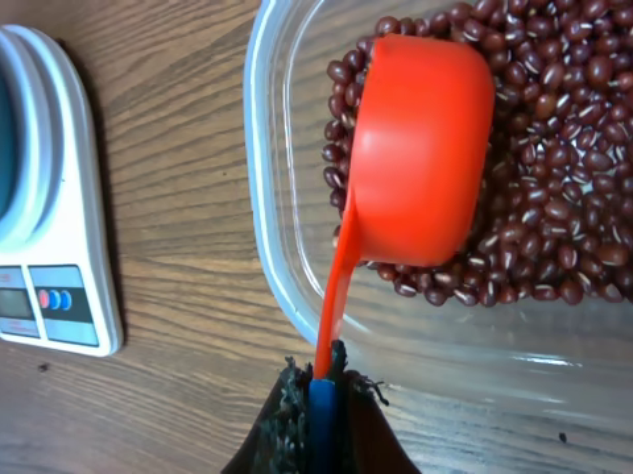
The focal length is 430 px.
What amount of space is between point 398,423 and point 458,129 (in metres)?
0.14

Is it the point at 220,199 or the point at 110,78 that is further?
the point at 110,78

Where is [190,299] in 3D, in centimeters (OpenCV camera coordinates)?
(-7.2, 3.6, 24.8)

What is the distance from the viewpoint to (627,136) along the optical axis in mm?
116

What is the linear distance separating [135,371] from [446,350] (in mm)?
209

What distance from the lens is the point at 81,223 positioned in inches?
10.36

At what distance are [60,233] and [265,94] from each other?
0.22 metres

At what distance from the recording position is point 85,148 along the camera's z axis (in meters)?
0.27

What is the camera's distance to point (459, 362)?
0.17m

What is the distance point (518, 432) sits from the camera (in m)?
0.16

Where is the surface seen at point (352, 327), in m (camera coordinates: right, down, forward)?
(0.017, 0.041, 0.192)

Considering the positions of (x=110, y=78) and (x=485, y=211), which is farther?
(x=110, y=78)

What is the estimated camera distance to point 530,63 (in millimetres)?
120

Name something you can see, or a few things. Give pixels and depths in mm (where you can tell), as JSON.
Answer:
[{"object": "beans", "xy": [602, 132], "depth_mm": 120}, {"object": "orange scoop", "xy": [423, 145], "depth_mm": 100}, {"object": "scale", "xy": [48, 263], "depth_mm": 287}, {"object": "clear tub", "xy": [272, 237]}]

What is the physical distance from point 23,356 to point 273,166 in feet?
1.18

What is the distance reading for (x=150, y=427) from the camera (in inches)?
11.01

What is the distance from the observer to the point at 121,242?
278mm

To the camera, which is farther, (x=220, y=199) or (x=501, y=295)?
(x=220, y=199)
